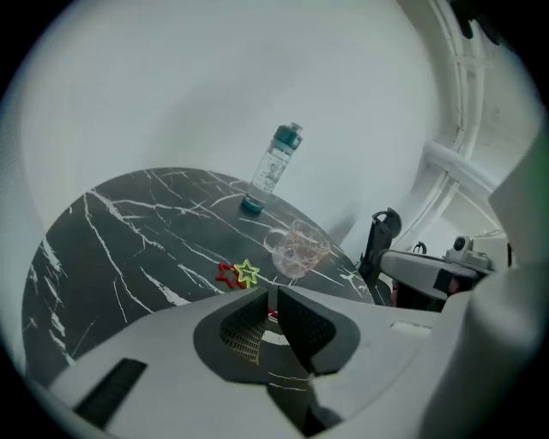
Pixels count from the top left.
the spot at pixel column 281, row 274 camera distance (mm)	244
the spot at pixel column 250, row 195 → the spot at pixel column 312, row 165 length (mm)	540
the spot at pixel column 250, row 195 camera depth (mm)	367
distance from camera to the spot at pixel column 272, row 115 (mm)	496
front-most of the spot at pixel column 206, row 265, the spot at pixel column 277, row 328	spot at pixel column 277, row 328
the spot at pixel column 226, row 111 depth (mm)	430
